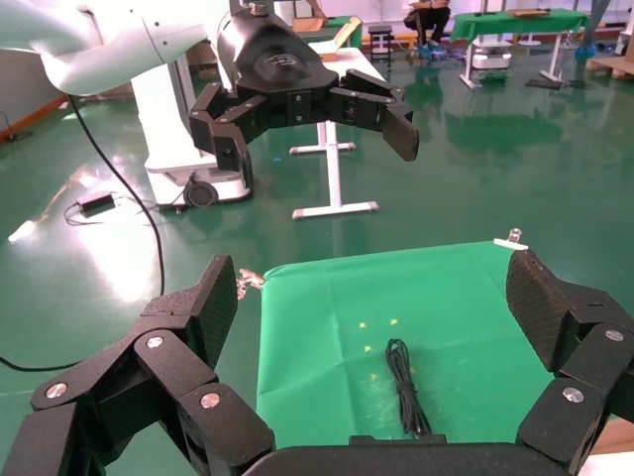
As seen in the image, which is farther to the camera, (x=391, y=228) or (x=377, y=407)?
(x=391, y=228)

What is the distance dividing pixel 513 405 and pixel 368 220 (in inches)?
29.31

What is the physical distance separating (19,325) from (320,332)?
76.3cm

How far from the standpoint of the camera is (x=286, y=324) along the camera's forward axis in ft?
2.713

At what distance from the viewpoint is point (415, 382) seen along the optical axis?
697 millimetres

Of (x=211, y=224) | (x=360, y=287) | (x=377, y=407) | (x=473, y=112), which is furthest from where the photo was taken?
(x=473, y=112)

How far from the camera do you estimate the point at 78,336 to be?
1.017 m

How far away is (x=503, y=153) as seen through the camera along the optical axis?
1600mm

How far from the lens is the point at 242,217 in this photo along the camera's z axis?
1.397 metres

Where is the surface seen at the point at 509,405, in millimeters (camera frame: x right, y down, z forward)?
(297, 257, 643)

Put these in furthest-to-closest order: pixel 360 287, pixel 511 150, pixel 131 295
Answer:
pixel 511 150, pixel 131 295, pixel 360 287

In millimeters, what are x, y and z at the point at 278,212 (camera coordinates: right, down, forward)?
(-120, -81, 1403)

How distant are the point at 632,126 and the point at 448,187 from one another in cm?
99.1

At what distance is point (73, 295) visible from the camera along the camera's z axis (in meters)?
1.158

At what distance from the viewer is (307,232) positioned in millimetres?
1284

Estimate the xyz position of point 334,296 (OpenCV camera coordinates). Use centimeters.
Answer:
(3.7, 11.9, 88.9)

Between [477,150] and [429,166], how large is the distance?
23.5cm

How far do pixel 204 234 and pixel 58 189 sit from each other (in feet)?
2.569

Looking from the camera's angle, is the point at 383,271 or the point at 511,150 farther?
the point at 511,150

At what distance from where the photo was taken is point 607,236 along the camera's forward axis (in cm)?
109.8

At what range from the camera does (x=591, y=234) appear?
111.1cm

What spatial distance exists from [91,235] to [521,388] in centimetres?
130.3

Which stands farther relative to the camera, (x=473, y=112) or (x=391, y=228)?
(x=473, y=112)
